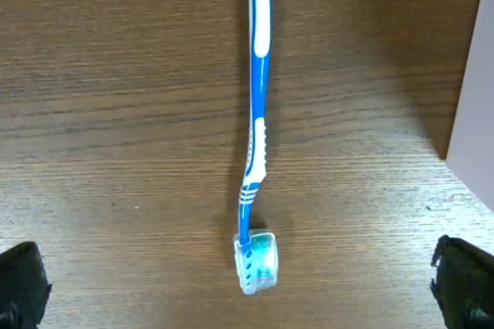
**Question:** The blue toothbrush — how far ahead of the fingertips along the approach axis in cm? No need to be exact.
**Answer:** roughly 11 cm

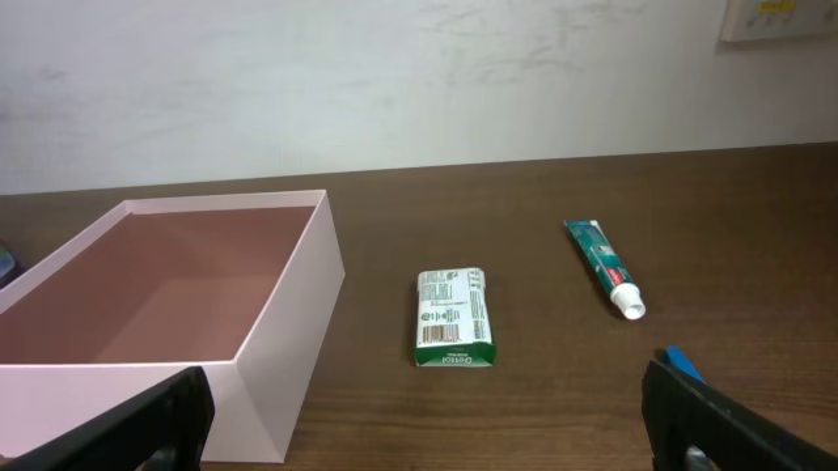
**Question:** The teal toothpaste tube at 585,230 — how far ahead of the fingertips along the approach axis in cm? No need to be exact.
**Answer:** roughly 31 cm

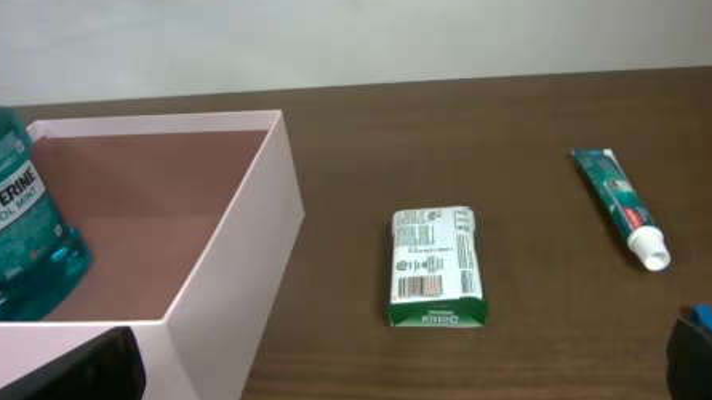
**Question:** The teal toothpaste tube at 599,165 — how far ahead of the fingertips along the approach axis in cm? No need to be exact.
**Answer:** roughly 30 cm

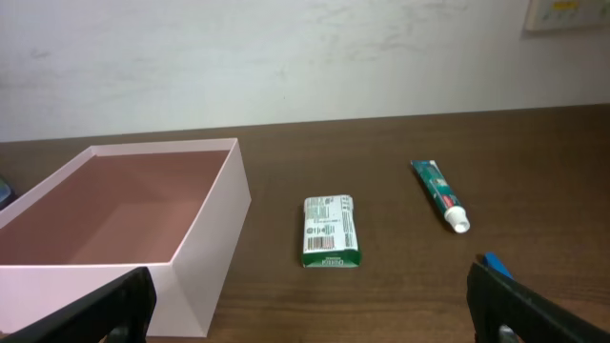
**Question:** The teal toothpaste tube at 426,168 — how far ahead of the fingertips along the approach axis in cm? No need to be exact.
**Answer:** roughly 31 cm

